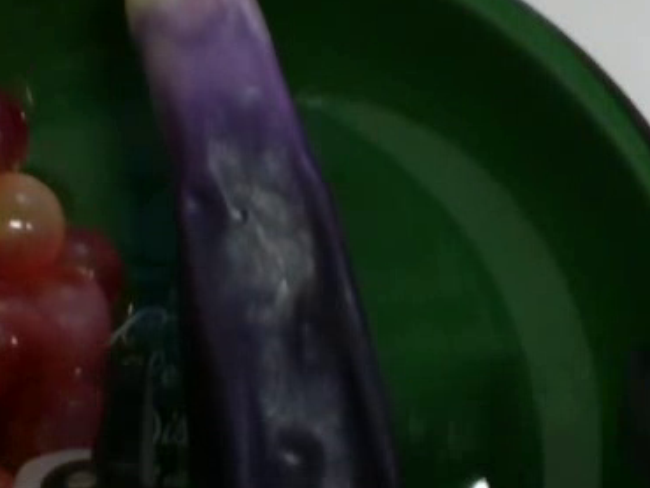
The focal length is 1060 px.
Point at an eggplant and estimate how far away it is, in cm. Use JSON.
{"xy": [245, 232], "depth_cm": 17.4}
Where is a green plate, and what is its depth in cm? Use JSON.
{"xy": [506, 195], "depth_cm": 23.4}
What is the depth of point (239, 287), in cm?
17.2
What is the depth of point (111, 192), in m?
0.23
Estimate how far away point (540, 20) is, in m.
0.21
